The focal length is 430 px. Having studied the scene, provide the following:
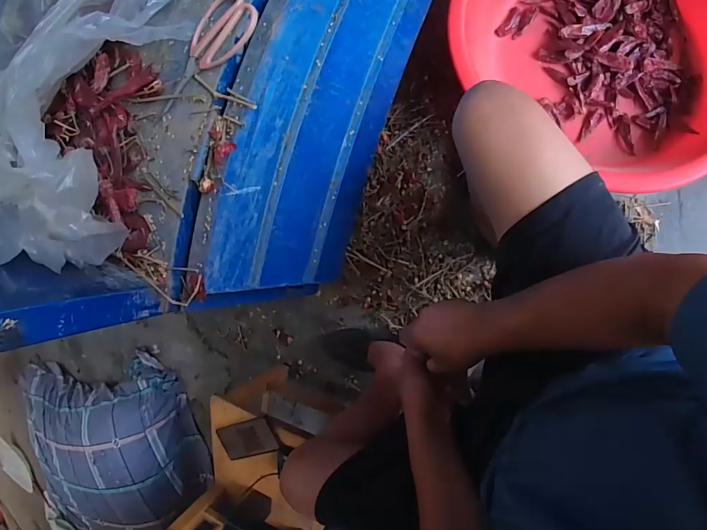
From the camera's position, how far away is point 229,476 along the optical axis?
875mm

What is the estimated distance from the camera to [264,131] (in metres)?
0.503

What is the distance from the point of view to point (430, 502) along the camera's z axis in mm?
450

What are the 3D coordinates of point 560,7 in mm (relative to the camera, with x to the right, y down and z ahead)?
(430, -607, 778)

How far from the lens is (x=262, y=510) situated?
0.853 meters

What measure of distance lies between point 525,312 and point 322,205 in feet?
1.206

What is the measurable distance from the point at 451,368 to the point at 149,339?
1208mm

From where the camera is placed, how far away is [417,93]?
0.923 metres

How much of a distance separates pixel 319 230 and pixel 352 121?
176mm

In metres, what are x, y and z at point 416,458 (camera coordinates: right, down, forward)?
(0.066, 0.235, 0.486)

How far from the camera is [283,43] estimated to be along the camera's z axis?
18.45 inches

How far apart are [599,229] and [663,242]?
57.4 centimetres

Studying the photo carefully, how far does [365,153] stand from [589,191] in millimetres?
386

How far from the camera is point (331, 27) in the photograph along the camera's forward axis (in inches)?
20.71

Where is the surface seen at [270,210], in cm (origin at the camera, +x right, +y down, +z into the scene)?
(-11.4, -7.1, 56.9)

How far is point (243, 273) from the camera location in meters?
0.556

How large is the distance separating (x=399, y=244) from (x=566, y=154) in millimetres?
587

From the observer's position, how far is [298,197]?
1.967 feet
